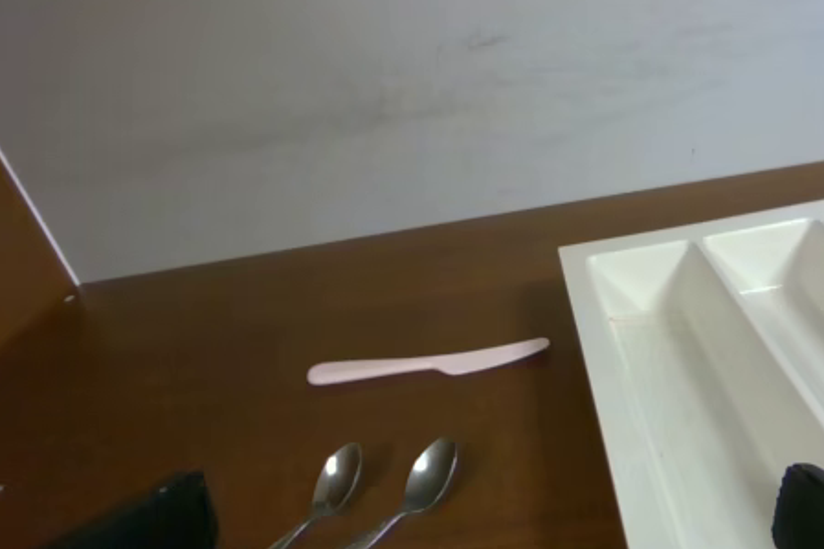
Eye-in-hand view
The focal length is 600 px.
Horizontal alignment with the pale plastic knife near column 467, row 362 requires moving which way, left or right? Left
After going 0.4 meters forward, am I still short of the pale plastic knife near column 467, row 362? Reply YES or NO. NO
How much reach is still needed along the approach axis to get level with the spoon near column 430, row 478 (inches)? 6.6 inches
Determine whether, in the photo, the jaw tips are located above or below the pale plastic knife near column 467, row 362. Below
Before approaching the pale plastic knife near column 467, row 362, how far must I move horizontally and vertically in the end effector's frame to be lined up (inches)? Left 0.9 inches, then down 6.1 inches
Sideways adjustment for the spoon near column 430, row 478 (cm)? Left 3.6 centimeters
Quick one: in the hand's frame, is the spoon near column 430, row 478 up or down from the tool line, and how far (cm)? Down 15.5 centimeters
